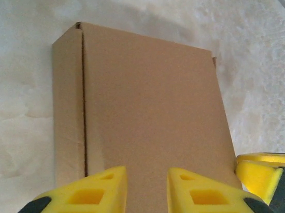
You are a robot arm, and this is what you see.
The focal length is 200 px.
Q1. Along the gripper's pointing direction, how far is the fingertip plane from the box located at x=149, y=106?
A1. Roughly 6.4 centimetres.

